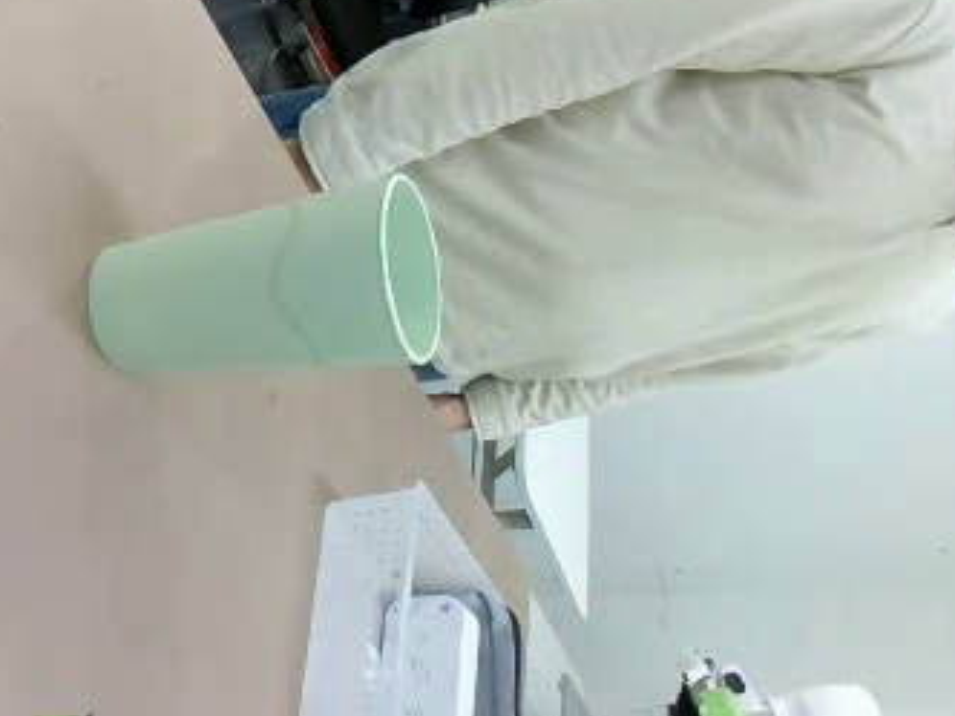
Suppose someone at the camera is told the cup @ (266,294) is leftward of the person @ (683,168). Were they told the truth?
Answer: yes
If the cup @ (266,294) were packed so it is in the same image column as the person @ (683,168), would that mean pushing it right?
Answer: yes
